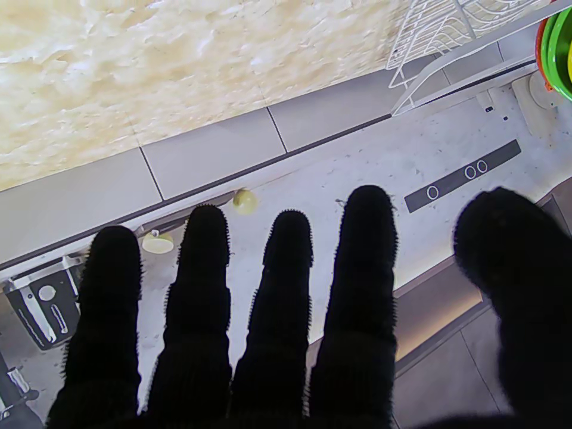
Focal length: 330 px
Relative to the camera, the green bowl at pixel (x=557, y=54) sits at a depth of 40 centimeters.
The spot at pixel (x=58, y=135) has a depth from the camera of 33 centimeters.
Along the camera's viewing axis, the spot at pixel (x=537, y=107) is 91 centimeters out.
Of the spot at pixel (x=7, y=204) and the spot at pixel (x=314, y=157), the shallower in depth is the spot at pixel (x=7, y=204).
